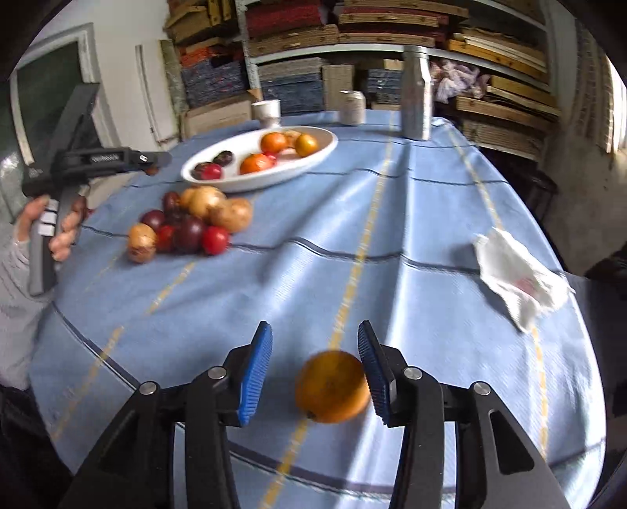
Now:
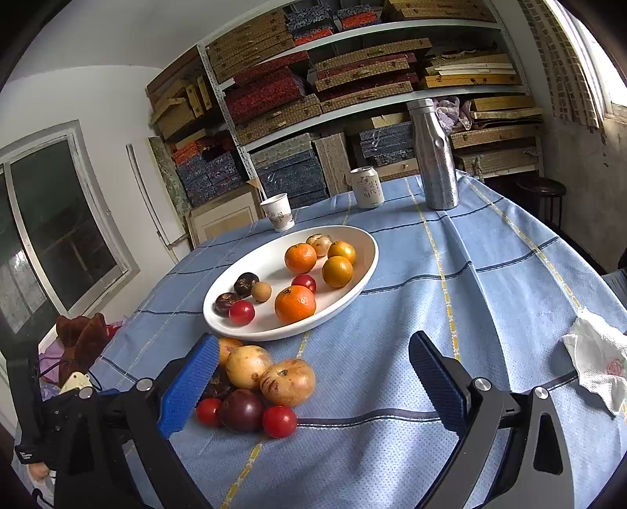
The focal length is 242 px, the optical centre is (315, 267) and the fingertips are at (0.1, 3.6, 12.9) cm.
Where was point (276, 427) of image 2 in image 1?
[211, 243]
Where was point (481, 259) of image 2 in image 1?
[424, 174]
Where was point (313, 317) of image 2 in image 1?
[265, 172]
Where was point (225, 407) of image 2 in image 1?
[178, 228]
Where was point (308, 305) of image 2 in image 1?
[264, 166]
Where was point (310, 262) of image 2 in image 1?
[279, 147]
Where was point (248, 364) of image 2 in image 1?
[205, 197]
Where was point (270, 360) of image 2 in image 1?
[223, 198]
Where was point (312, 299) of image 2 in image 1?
[269, 164]
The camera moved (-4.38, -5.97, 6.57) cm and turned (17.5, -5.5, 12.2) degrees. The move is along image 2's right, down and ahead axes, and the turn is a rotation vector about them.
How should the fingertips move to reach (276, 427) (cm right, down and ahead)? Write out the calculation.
Match in image 1: (211, 243)
Lens distortion: too large to triangulate
Depth ≈ 14.9 cm
Right of the camera ≈ -2.9 cm
Down from the camera ≈ 11.9 cm
Offset = (right, down, depth) − fingertips = (-2.9, 11.9, 14.9) − (0.1, 3.6, 12.9) = (-3.0, 8.3, 2.0) cm
Is that point where the fingertips would close? no
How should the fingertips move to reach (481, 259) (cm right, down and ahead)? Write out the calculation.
Match in image 1: (424, 174)
Lens distortion: too large to triangulate
Depth ≈ 24.9 cm
Right of the camera ≈ 20.7 cm
Down from the camera ≈ -1.0 cm
Offset = (right, down, depth) − fingertips = (20.7, -1.0, 24.9) − (0.1, 3.6, 12.9) = (20.6, -4.6, 12.0) cm
Is that point where the fingertips would close? no
